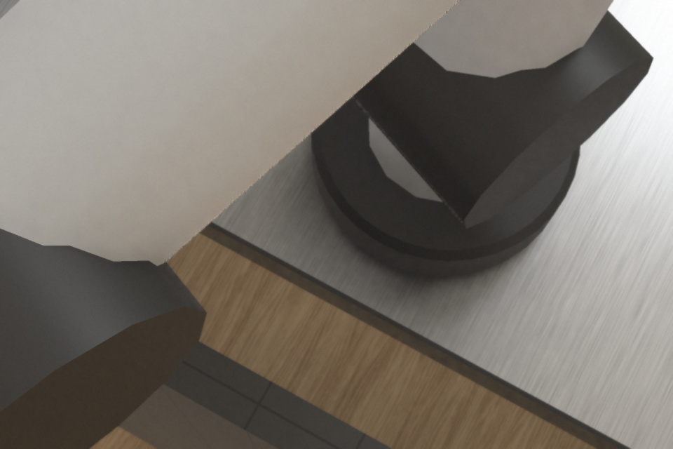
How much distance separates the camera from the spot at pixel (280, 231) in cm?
56.7 cm or so.
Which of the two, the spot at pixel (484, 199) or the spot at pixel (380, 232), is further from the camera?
I'd go with the spot at pixel (380, 232).
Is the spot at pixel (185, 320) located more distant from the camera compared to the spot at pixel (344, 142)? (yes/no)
No
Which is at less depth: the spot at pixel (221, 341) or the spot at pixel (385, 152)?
The spot at pixel (385, 152) is the nearer one.
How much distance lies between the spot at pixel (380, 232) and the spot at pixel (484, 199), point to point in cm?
Around 10.1 cm.
